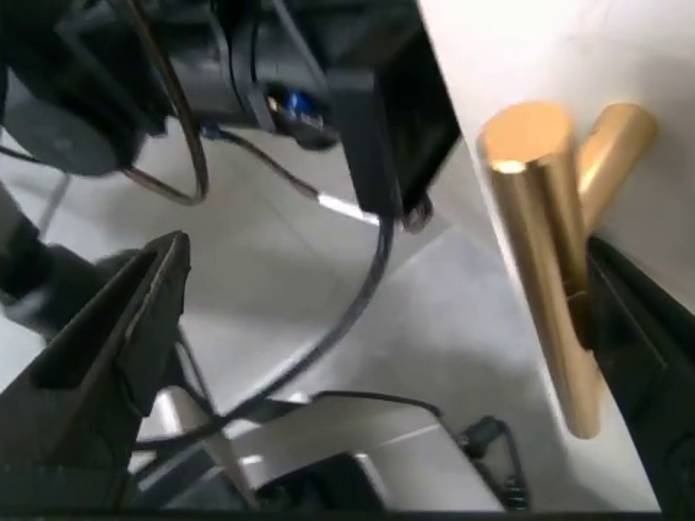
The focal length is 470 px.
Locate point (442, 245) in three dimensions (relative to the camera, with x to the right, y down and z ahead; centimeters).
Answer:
(17.9, -2.9, 89.6)

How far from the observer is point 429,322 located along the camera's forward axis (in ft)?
2.769

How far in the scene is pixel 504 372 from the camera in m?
0.733

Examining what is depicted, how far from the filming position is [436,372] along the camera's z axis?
2.604 ft

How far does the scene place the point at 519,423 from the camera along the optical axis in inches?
27.02

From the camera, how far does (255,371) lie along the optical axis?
87.6 centimetres

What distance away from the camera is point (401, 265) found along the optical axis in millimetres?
922

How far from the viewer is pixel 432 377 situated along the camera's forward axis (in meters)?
0.793

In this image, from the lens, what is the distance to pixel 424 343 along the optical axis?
2.723 ft

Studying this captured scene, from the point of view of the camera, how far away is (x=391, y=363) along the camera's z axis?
84.8 centimetres
